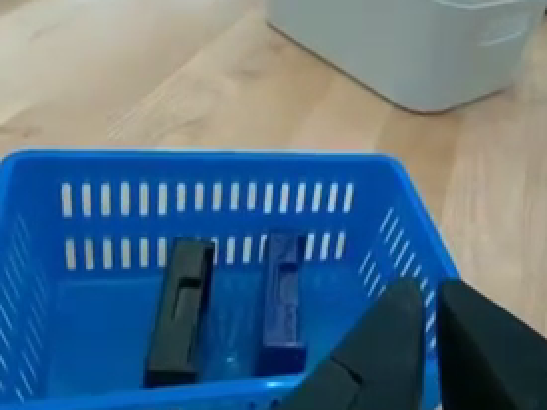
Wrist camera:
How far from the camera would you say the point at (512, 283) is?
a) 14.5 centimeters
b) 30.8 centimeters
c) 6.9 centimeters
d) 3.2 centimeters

b) 30.8 centimeters

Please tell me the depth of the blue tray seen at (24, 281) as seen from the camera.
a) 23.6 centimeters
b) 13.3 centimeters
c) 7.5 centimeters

a) 23.6 centimeters

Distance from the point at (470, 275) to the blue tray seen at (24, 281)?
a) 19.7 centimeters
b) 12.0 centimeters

a) 19.7 centimeters

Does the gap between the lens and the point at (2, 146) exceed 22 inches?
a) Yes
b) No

b) No

